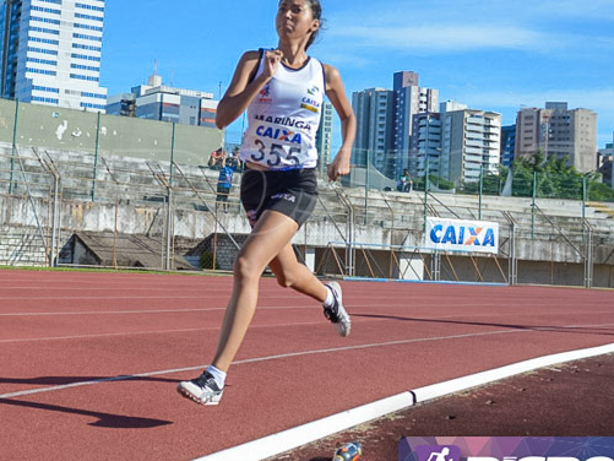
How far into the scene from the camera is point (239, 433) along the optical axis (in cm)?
376

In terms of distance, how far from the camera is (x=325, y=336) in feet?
26.1

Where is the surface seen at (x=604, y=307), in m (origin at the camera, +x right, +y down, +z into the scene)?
(5.46, 1.39, 17.18)

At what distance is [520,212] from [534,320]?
24.7 meters

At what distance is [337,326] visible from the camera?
18.7 feet

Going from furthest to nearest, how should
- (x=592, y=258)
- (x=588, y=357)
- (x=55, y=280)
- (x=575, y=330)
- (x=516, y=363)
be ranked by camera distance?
1. (x=592, y=258)
2. (x=55, y=280)
3. (x=575, y=330)
4. (x=588, y=357)
5. (x=516, y=363)

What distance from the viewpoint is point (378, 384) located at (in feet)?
17.4

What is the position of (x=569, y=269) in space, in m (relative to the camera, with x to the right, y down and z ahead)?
(10.03, 1.45, 35.63)

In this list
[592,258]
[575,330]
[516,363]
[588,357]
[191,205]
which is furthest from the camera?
[592,258]

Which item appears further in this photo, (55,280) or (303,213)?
(55,280)

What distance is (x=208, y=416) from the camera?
160 inches

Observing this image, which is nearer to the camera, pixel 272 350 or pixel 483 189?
pixel 272 350

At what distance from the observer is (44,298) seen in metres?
10.5

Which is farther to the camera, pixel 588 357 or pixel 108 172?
pixel 108 172

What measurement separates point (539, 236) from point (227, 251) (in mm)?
12460

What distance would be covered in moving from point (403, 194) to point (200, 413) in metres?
30.8

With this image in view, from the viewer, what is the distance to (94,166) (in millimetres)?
25720

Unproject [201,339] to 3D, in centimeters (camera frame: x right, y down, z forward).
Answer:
(-86, 88, 720)

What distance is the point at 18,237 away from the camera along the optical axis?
23.7 m

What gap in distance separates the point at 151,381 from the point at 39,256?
2019cm

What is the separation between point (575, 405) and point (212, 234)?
22538 mm

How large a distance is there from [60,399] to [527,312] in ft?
35.7

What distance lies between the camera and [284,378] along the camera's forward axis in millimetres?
5306
